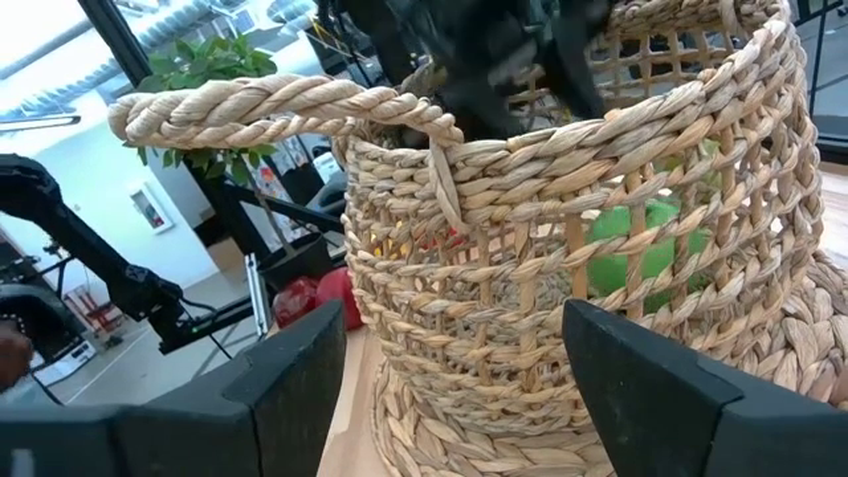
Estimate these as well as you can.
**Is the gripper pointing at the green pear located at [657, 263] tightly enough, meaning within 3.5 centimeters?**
no

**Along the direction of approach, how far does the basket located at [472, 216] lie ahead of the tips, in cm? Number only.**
5.5

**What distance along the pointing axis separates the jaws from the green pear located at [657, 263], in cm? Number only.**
5.1

